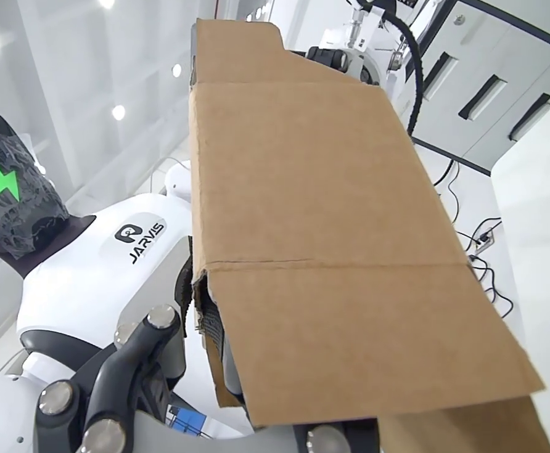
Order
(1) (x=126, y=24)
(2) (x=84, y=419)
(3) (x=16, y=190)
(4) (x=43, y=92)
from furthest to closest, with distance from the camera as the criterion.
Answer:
(1) (x=126, y=24) > (4) (x=43, y=92) > (3) (x=16, y=190) > (2) (x=84, y=419)

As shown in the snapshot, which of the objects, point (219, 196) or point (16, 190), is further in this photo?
point (16, 190)

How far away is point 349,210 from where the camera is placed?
0.305ft

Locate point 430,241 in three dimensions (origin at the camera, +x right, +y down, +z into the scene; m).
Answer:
(0.042, 0.004, 0.088)

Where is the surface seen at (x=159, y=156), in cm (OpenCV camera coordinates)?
(-229.6, -135.5, 561.9)

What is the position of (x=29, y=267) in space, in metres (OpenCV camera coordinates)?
(-0.375, 0.063, 0.391)

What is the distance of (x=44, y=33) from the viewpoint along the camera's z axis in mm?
3231

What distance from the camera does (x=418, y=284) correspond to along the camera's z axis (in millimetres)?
81

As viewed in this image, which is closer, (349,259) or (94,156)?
(349,259)

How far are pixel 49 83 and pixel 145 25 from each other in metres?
1.738

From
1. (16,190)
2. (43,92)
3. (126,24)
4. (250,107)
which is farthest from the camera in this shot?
(126,24)

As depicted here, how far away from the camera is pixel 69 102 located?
375.6 cm

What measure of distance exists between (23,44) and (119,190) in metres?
2.485

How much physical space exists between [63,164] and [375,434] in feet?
16.705

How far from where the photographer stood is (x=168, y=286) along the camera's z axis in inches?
3.83

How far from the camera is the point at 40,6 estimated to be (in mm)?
3109

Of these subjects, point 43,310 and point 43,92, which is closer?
point 43,310

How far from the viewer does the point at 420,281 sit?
0.081 metres

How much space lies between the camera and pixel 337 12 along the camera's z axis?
16.516ft

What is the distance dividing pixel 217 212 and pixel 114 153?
17.638 ft

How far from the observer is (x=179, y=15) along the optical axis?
4.720m

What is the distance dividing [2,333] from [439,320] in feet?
19.868

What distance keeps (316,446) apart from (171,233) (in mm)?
356
